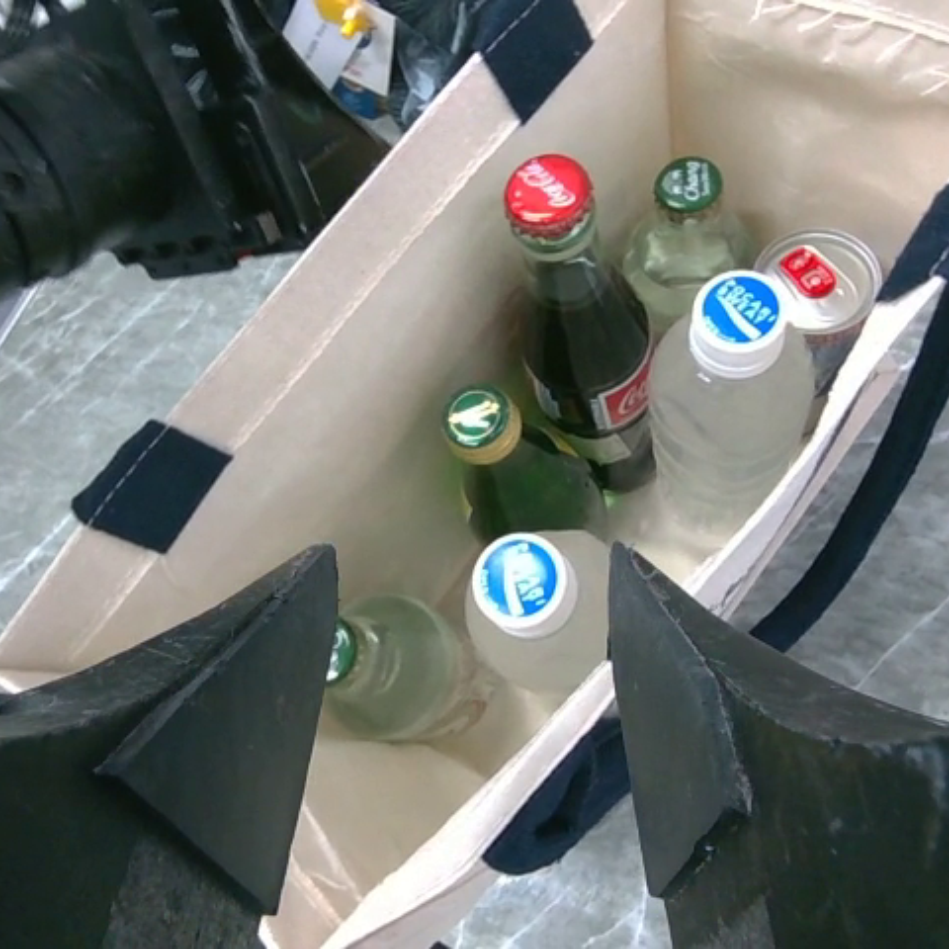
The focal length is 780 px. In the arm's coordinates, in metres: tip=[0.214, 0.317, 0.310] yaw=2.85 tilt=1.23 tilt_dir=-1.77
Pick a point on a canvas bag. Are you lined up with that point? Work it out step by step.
Canvas bag: at (833, 109)
Where the gripper would land, going straight down: (566, 637)
Error right in the image ≈ 0.104 m
Error up in the image ≈ 0.188 m
Image right, in the arm's axes = (cos(yaw), sin(yaw)) = (cos(2.85), sin(2.85)) = (-0.958, 0.287)
Image up, in the arm's axes = (-sin(yaw), cos(yaw)) = (-0.287, -0.958)
Move = error right · image right + error up · image up = 0.104 · (-0.958, 0.287) + 0.188 · (-0.287, -0.958) = (-0.154, -0.150) m
Target = tip + move = (0.214, 0.317) + (-0.154, -0.150) = (0.060, 0.167) m
Distance to move = √((-0.154)² + (-0.150)²) = 0.215 m
Lined up (within 0.02 m)? 0.215 ≥ 0.02, so no
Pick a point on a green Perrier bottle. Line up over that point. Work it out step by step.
Green Perrier bottle: at (522, 485)
Where the gripper would land, going straight down: (566, 637)
Error right in the image ≈ -0.026 m
Error up in the image ≈ 0.070 m
Image right, in the arm's axes = (cos(yaw), sin(yaw)) = (cos(2.85), sin(2.85)) = (-0.958, 0.287)
Image up, in the arm's axes = (-sin(yaw), cos(yaw)) = (-0.287, -0.958)
Move = error right · image right + error up · image up = -0.026 · (-0.958, 0.287) + 0.070 · (-0.287, -0.958) = (0.005, -0.075) m
Target = tip + move = (0.214, 0.317) + (0.005, -0.075) = (0.219, 0.242) m
Distance to move = √(0.005² + (-0.075)²) = 0.075 m
Lined up already (within 0.02 m)? 0.075 ≥ 0.02, so no
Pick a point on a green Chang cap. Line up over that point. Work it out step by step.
Green Chang cap: at (689, 182)
Where the gripper would land, going straight down: (566, 637)
Error right in the image ≈ 0.051 m
Error up in the image ≈ 0.184 m
Image right, in the arm's axes = (cos(yaw), sin(yaw)) = (cos(2.85), sin(2.85)) = (-0.958, 0.287)
Image up, in the arm's axes = (-sin(yaw), cos(yaw)) = (-0.287, -0.958)
Move = error right · image right + error up · image up = 0.051 · (-0.958, 0.287) + 0.184 · (-0.287, -0.958) = (-0.102, -0.162) m
Target = tip + move = (0.214, 0.317) + (-0.102, -0.162) = (0.112, 0.155) m
Distance to move = √((-0.102)² + (-0.162)²) = 0.191 m
Lined up already (within 0.02 m)? 0.191 ≥ 0.02, so no
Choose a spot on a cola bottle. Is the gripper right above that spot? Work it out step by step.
Cola bottle: at (584, 327)
Where the gripper would land, going straight down: (566, 637)
Error right in the image ≈ 0.008 m
Error up in the image ≈ 0.115 m
Image right, in the arm's axes = (cos(yaw), sin(yaw)) = (cos(2.85), sin(2.85)) = (-0.958, 0.287)
Image up, in the arm's axes = (-sin(yaw), cos(yaw)) = (-0.287, -0.958)
Move = error right · image right + error up · image up = 0.008 · (-0.958, 0.287) + 0.115 · (-0.287, -0.958) = (-0.041, -0.108) m
Target = tip + move = (0.214, 0.317) + (-0.041, -0.108) = (0.173, 0.209) m
Distance to move = √((-0.041)² + (-0.108)²) = 0.116 m
Lined up (within 0.02 m)? 0.116 ≥ 0.02, so no
